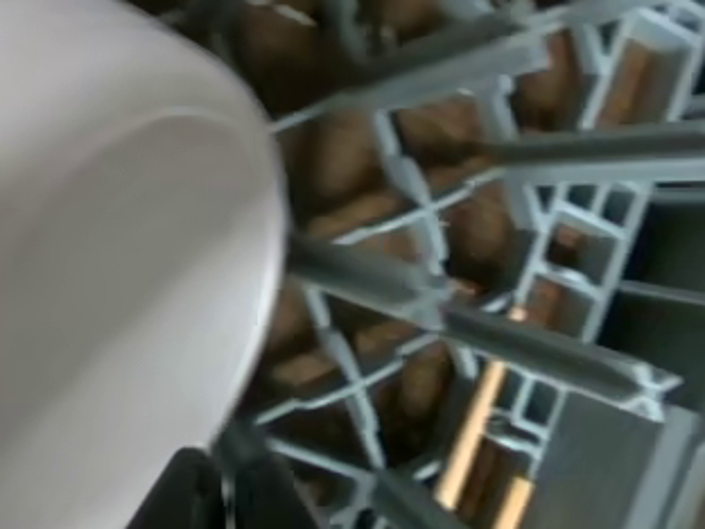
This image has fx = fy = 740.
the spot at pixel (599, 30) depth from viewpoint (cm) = 24.5
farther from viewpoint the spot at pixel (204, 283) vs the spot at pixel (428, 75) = spot at pixel (428, 75)
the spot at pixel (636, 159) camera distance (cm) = 19.0
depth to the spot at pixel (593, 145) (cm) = 20.4
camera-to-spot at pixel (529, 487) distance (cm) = 23.9
